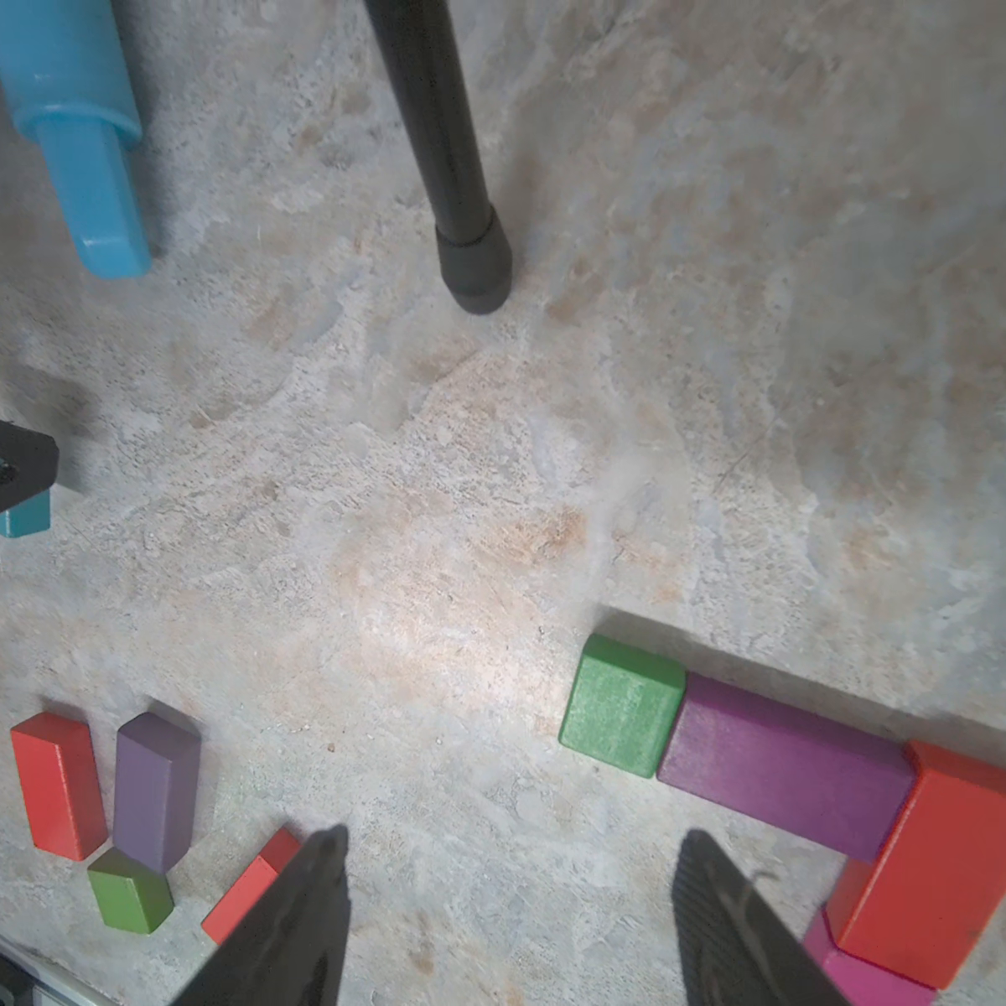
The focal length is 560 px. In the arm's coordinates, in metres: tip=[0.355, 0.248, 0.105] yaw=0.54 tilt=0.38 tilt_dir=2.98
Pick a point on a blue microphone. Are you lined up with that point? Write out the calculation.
Blue microphone: pixel (74, 114)
Where the gripper would land: (588, 651)
Error right in the image: about -0.148 m
Error up in the image: about 0.141 m
Image right, in the arm's axes = (cos(yaw), sin(yaw)) = (cos(0.54), sin(0.54)) = (0.858, 0.514)
Image up, in the arm's axes = (-sin(yaw), cos(yaw)) = (-0.514, 0.858)
Move = error right * image right + error up * image up = -0.148 * (0.858, 0.514) + 0.141 * (-0.514, 0.858) = (-0.199, 0.045) m
Target = tip + move = (0.355, 0.248) + (-0.199, 0.045) = (0.156, 0.293) m
Length of the move = sqrt((-0.199)^2 + 0.045^2) = 0.204 m
Lined up (within 0.02 m)? 0.204 >= 0.02, so no
